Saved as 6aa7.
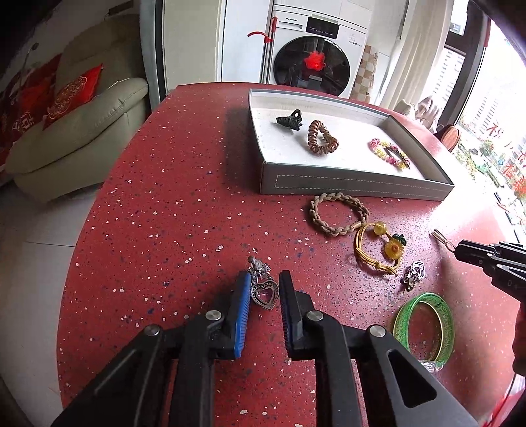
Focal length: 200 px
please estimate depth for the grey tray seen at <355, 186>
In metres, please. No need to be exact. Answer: 0.19 m
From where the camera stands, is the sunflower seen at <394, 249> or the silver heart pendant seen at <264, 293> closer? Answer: the silver heart pendant
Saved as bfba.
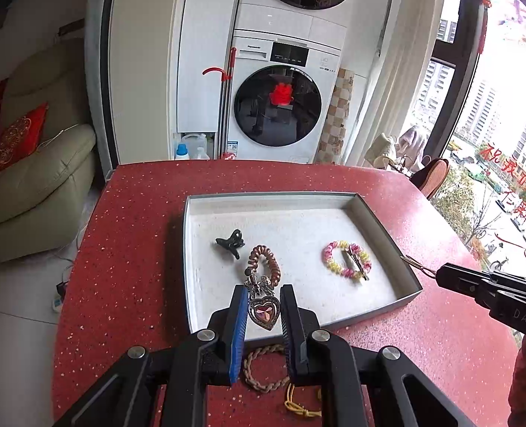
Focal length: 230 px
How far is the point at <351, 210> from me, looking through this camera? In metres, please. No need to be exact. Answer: 0.41 m
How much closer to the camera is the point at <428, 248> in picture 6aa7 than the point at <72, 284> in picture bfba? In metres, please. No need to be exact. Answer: 0.04 m
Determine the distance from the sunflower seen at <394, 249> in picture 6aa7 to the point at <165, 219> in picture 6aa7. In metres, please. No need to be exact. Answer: 0.21 m
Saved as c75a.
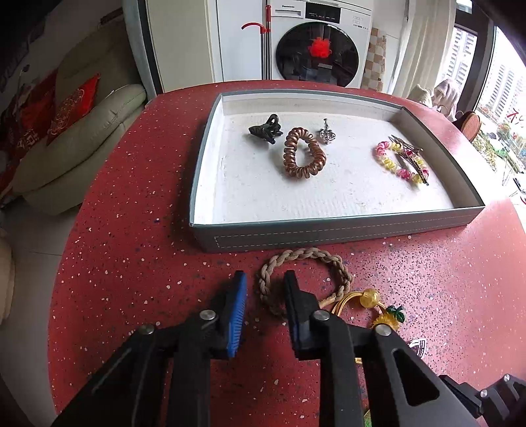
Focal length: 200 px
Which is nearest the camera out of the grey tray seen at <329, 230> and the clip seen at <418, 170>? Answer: the grey tray
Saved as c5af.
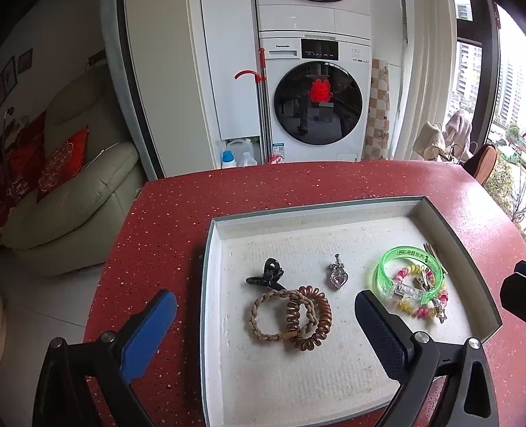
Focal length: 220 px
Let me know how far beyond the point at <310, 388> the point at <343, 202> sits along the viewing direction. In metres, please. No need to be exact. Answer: 0.12 m
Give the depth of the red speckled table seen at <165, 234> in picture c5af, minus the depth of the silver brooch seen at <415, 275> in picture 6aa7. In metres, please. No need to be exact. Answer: 0.14 m
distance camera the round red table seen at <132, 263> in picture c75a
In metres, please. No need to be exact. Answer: 0.14 m
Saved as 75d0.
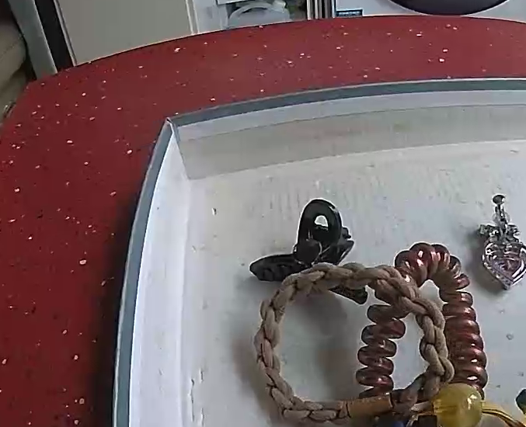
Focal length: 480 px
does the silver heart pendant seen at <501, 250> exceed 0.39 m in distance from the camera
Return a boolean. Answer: false
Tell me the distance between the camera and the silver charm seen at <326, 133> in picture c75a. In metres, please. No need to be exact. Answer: 0.21 m
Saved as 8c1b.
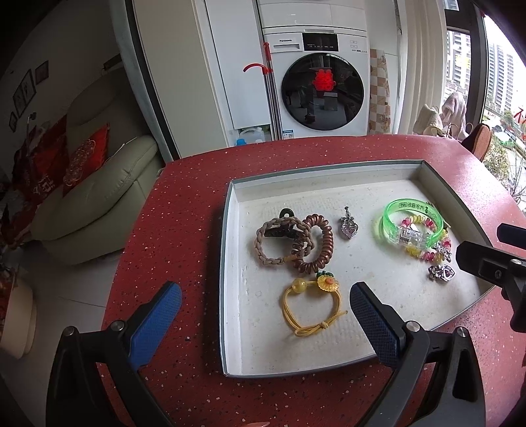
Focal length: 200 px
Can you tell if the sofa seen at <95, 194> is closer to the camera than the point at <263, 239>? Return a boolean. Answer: false
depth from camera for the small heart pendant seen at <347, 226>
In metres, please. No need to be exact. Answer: 0.21 m
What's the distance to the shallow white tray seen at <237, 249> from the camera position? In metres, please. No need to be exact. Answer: 0.22 m
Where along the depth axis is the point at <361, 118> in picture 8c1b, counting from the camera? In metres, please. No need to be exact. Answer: 1.07 m
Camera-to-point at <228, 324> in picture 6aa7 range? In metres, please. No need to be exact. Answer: 0.07 m
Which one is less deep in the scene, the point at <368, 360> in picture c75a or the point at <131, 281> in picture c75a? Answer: the point at <368, 360> in picture c75a
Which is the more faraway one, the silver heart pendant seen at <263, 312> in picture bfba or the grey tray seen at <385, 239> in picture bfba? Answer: the grey tray
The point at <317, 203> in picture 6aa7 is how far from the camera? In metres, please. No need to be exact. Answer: 0.18 m
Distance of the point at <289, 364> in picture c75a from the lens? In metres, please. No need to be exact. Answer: 0.10 m
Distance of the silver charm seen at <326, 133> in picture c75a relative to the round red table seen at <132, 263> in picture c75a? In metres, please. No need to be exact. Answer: 0.24 m
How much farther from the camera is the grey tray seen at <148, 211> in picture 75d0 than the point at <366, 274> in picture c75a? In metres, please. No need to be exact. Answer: 0.04 m
